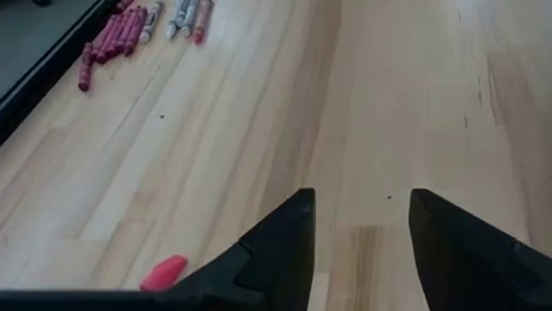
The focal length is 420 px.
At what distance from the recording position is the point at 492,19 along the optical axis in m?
0.289

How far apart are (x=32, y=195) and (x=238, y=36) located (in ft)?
0.665

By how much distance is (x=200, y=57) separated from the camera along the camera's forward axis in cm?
37.6

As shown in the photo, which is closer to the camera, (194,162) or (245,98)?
(194,162)

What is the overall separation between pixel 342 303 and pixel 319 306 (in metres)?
0.011

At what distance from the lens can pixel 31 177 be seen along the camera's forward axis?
0.331 m

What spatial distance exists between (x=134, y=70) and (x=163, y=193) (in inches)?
6.63

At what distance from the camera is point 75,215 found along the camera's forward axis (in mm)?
288

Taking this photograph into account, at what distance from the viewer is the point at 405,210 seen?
8.30 inches

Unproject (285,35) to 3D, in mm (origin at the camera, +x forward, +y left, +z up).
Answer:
(360, -9, 105)

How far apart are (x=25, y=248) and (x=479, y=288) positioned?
288mm

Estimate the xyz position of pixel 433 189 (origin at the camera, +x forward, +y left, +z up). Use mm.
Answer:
(213, -84, -18)

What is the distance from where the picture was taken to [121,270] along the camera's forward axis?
246 millimetres

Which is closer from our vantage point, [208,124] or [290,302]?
[290,302]

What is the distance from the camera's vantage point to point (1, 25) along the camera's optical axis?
3.156m

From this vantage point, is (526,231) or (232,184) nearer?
(526,231)

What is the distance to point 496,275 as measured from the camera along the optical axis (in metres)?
0.061

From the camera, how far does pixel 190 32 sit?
1.353 ft

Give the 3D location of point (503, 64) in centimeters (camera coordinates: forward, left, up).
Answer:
(25.5, -15.1, 6.0)

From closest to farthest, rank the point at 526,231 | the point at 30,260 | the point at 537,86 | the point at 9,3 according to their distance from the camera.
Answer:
1. the point at 526,231
2. the point at 537,86
3. the point at 30,260
4. the point at 9,3

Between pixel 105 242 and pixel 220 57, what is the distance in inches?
7.04

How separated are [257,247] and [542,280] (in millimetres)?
45

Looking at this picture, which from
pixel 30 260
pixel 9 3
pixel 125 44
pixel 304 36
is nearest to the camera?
pixel 30 260
